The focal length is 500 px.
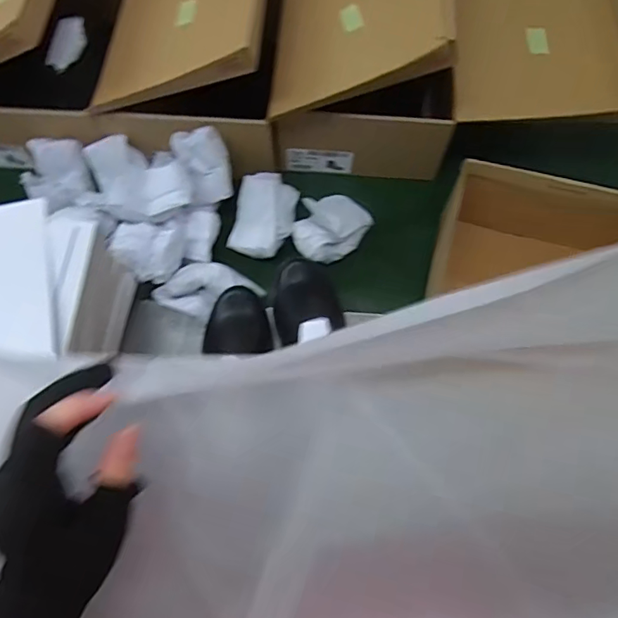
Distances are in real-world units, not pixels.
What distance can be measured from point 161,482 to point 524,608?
23.4cm

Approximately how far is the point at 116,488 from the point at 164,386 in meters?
0.06

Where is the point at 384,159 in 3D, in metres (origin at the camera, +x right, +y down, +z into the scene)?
(0.117, -0.233, 0.784)

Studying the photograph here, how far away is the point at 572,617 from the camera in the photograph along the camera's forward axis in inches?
10.68

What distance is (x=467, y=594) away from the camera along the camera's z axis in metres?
0.30

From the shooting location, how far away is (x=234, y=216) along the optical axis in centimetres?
73.3

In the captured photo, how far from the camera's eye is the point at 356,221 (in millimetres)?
714

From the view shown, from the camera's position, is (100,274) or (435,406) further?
(100,274)

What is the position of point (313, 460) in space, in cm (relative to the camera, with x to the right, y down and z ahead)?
(0.3, 10.5, 34.9)

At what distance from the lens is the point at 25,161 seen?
81.5 centimetres

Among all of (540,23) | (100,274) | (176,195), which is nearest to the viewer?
(100,274)

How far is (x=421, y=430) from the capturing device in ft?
1.14

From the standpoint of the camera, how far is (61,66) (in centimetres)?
69.3

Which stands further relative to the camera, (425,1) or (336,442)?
(425,1)

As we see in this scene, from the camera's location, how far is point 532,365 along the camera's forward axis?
0.33m

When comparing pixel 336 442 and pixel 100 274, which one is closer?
pixel 336 442

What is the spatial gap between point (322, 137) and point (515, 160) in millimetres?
515

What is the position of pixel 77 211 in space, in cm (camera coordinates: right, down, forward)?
(-31.9, -13.5, 69.3)

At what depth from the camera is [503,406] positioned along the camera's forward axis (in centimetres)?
33.2

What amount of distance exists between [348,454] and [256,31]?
538mm

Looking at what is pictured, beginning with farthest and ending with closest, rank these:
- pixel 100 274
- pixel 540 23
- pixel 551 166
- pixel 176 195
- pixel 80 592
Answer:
pixel 551 166 > pixel 540 23 > pixel 176 195 > pixel 100 274 > pixel 80 592

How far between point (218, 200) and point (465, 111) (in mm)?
373
